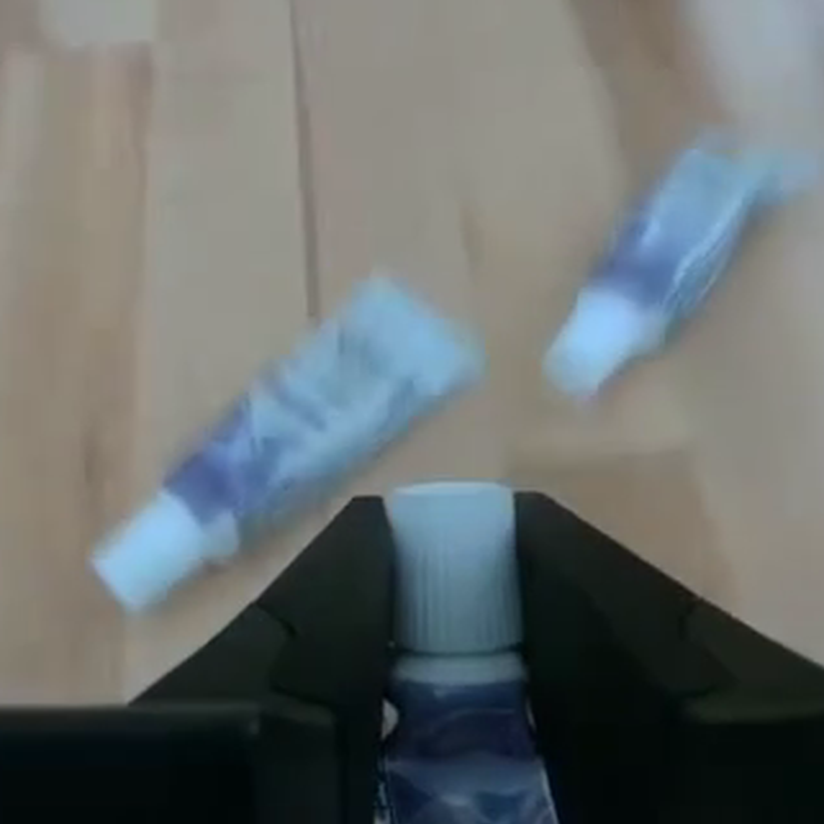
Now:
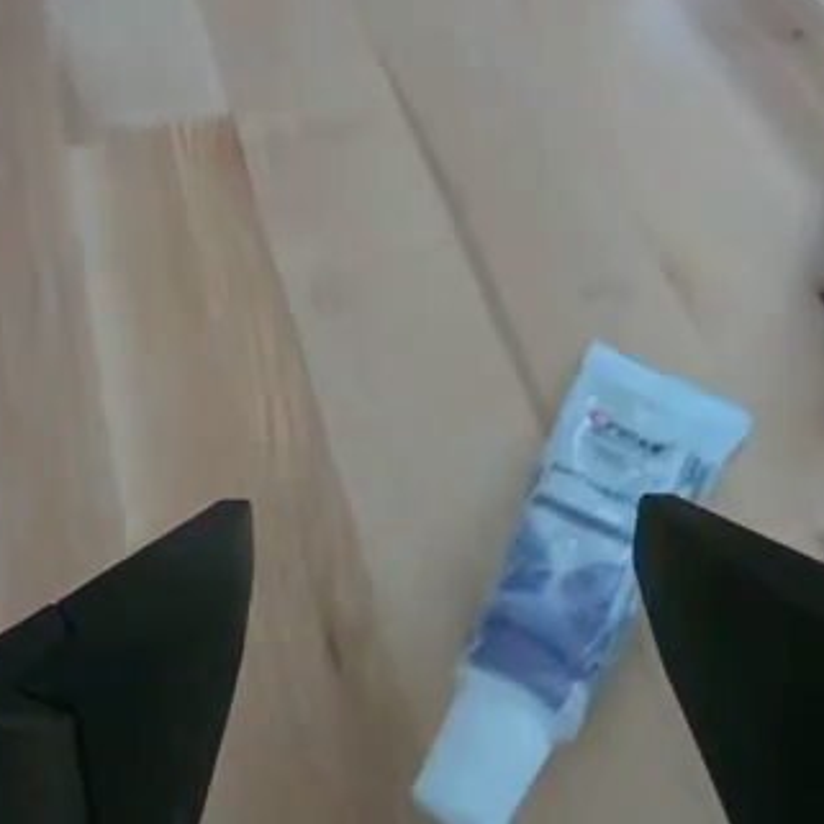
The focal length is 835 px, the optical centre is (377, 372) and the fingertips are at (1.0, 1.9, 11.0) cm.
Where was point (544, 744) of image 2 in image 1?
[193, 553]
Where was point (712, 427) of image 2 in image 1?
[431, 359]
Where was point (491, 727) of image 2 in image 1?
[153, 530]
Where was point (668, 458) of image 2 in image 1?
[383, 377]
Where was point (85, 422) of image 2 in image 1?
out of view
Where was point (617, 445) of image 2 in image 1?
[346, 357]
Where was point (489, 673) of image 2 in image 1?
[169, 492]
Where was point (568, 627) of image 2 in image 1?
[240, 473]
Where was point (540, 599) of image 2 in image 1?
[228, 449]
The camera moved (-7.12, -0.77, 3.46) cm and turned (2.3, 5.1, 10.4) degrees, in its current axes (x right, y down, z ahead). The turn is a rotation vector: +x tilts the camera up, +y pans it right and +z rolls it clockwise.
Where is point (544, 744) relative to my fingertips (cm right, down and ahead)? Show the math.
In image 1: (193, 553)
Lens distortion: small
Corrected for the turn = (193, 553) rotated by (-2.3, -5.1, -10.4) degrees = (152, 631)
Parallax in x = 152 − 544 = -392 px
Pixels from centre = 152 − 377 = -225 px
Depth = (focal length × move right − pixels from centre × move ahead) / parallax = (835 × (-7.12) − (-225) × 3.46) / (-392) = (-5945.2 − (-778.5)) / (-392) = -5166.7 / (-392) = 13.2 cm
Right of the camera = (x − centre x) × depth / focal length = (544 − 377) × 13.2 / 835 = 2.6 cm
Down from the camera = (y − centre y) × depth / focal length = (744 − 372) × 13.2 / 835 = 5.9 cm
From the fingertips = (right, down, depth) − fingertips = (2.6, 5.9, 13.2) − (1.0, 1.9, 11.0) = (1.6, 4.0, 2.2) cm
If I closed now, would that point be between the fingertips? no
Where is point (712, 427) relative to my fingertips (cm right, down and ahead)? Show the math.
In image 1: (431, 359)
Lens distortion: small
Corrected for the turn = (431, 359) rotated by (-2.3, -5.1, -10.4) degrees = (357, 390)
Parallax in x = 357 − 712 = -355 px
Pixels from centre = 357 − 377 = -20 px
Depth = (focal length × move right − pixels from centre × move ahead) / parallax = (835 × (-7.12) − (-20) × 3.46) / (-355) = (-5945.2 − (-69.2)) / (-355) = -5876 / (-355) = 16.6 cm
Right of the camera = (x − centre x) × depth / focal length = (712 − 377) × 16.6 / 835 = 6.7 cm
Down from the camera = (y − centre y) × depth / focal length = (427 − 372) × 16.6 / 835 = 1.1 cm
From the fingertips = (right, down, depth) − fingertips = (6.7, 1.1, 16.6) − (1.0, 1.9, 11.0) = (5.7, -0.8, 5.6) cm
If I closed now, would that point be between the fingertips? no
